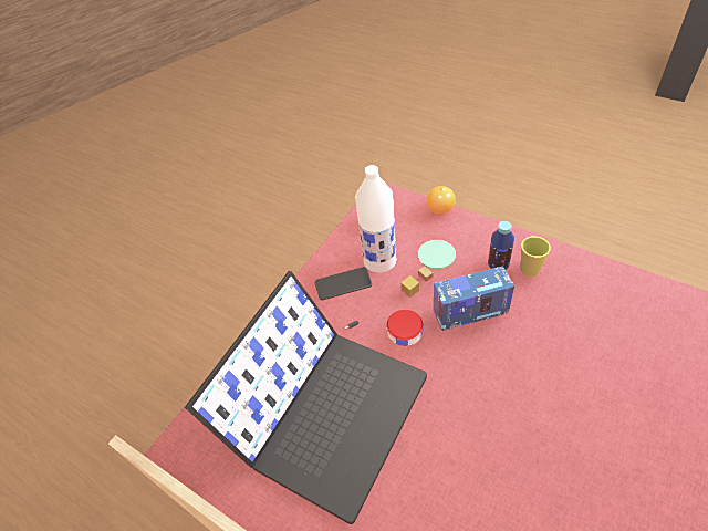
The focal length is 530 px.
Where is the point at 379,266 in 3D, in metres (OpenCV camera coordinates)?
(0.067, 0.001, 1.380)

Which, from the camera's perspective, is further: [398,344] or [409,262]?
[409,262]

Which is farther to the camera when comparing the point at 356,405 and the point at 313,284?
the point at 313,284

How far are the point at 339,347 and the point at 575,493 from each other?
1.862ft

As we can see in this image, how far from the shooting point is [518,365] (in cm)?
119.2

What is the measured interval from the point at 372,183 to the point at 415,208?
366 mm

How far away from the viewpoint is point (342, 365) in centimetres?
122.0

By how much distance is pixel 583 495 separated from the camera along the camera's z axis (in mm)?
1009

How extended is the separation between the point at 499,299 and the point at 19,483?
180.2cm

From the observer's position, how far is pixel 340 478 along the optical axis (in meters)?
1.06

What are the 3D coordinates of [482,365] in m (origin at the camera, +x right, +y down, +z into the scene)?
(0.290, 0.225, 1.200)

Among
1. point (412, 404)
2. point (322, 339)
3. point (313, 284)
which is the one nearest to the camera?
point (412, 404)

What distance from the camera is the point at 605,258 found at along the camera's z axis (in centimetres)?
135.8

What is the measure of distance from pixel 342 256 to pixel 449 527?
71.7cm

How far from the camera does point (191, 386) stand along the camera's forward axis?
6.816 ft

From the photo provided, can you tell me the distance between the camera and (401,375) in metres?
1.19

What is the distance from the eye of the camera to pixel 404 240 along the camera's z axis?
1.46 m

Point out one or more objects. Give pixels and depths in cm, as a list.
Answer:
- bottle [376,222]: 125.8 cm
- phone [343,283]: 137.8 cm
- coaster [436,254]: 141.5 cm
- cup [537,249]: 133.4 cm
